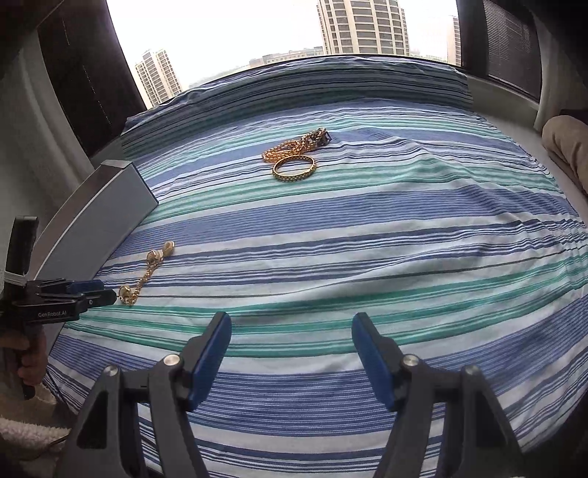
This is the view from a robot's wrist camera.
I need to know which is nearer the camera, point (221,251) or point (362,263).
Point (362,263).
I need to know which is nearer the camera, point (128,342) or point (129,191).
Point (128,342).
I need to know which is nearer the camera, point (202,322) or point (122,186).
Point (202,322).
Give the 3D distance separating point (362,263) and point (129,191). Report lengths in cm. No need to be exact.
38 centimetres.
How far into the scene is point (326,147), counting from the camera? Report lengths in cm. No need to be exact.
35 centimetres.
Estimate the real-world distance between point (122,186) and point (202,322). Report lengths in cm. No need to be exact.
28 centimetres.
